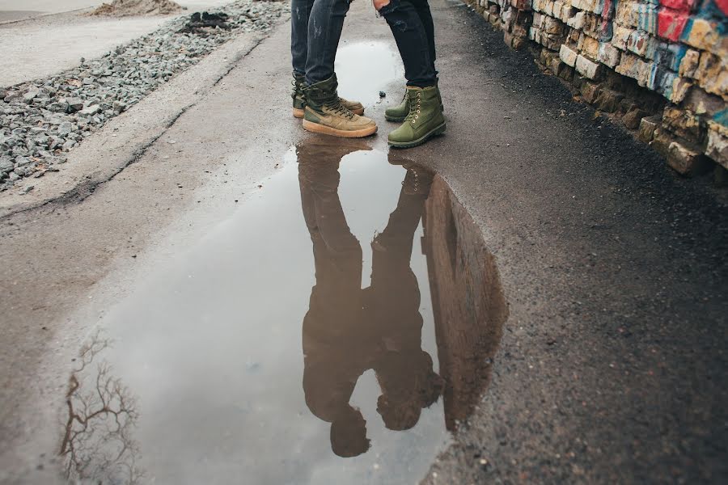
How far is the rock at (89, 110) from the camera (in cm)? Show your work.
Opposite edges: (78, 112), (100, 106)
Real size: about 17.2 cm
Apparent size = sqrt((100 - 78)^2 + (112 - 106)^2) = 23 px
Focal length: about 530 px
Depth = focal length * real size / apparent size = 530 * 17.2 / 23 = 396.3 cm
